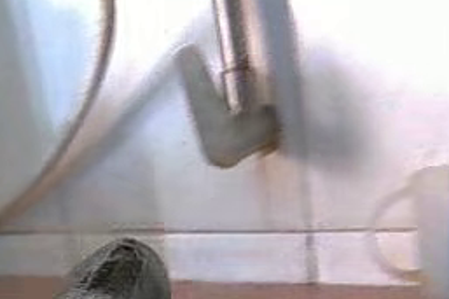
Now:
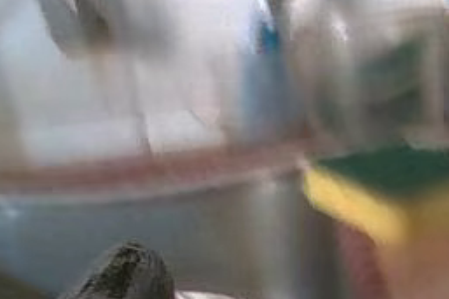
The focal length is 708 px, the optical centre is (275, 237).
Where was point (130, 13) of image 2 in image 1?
[311, 108]
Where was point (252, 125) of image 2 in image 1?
out of view
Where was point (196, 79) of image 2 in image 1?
[391, 202]
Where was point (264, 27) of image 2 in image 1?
out of view
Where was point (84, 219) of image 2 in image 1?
out of view
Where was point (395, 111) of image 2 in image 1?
out of view
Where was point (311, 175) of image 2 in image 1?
out of view
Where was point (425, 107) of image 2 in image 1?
out of view
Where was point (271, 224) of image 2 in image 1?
out of view
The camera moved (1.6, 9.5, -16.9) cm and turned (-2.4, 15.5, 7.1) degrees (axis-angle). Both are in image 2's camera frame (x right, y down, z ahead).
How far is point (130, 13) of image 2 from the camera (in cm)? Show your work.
In image 1: (311, 108)
Lens distortion: small
Corrected for the turn = (311, 108) rotated by (2.4, -15.5, -7.1) degrees = (98, 82)
Parallax in y = 82 − 13 = 69 px
Pixels from centre = 82 − 237 = -155 px
Depth = (focal length × move down − pixels from centre × move ahead) ÷ parallax = (708 × 9.5 − (-155) × (-16.9)) ÷ 69 = (6726 − 2619.5) ÷ 69 = 4106.5 ÷ 69 = 59.5 cm
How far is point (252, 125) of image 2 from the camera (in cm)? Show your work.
In image 1: out of view, so can't triangulate
Depth by eye ≈ 56.4 cm
